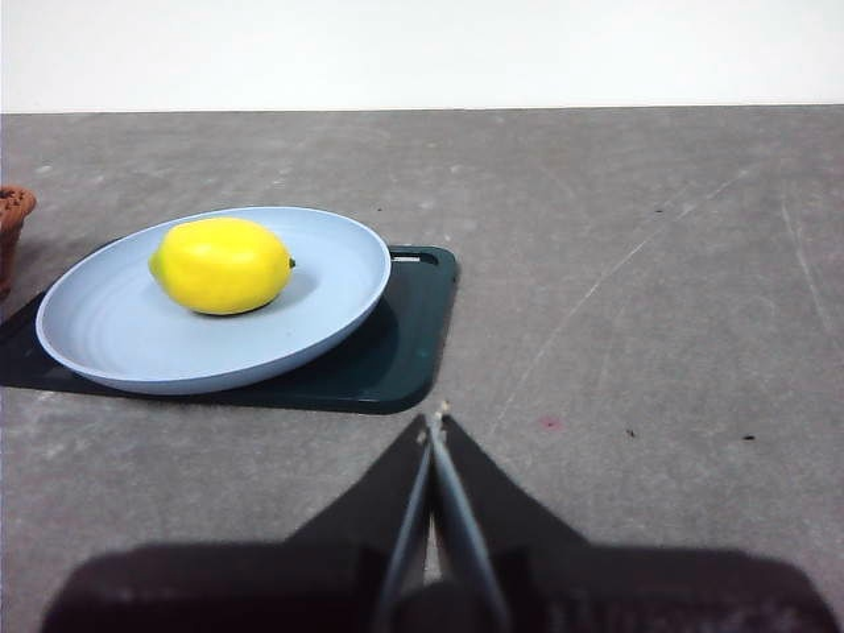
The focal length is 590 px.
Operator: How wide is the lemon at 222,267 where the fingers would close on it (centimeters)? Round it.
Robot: Maybe 8 cm.
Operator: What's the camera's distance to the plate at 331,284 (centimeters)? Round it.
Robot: 38 cm, roughly.
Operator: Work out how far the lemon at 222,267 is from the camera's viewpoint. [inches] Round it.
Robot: Roughly 13 in.
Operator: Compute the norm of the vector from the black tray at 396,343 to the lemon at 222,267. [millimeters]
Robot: Looks like 105 mm.
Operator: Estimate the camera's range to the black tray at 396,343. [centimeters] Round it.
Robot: Depth: 34 cm.
